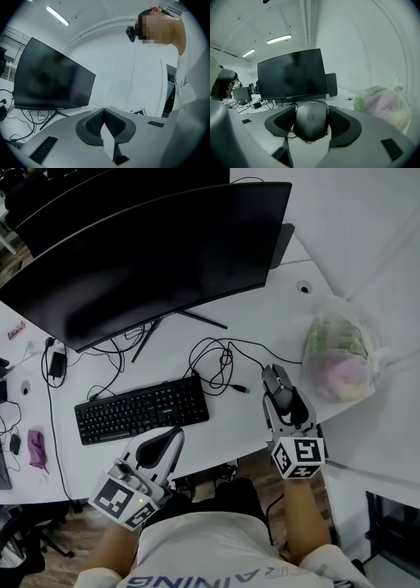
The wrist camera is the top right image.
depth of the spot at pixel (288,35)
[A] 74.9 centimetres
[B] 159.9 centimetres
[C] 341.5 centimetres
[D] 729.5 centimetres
B
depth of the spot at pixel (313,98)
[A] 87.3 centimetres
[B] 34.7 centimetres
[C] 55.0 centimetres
C
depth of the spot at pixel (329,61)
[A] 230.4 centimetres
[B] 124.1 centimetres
B
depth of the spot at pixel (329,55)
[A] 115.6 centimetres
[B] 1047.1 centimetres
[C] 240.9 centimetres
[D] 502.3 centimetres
A
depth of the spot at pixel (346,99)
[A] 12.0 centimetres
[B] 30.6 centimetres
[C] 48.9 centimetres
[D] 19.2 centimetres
C
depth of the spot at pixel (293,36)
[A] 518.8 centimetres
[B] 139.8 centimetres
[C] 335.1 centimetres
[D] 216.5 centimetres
D
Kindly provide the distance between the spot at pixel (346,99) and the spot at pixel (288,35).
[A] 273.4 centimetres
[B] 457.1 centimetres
A
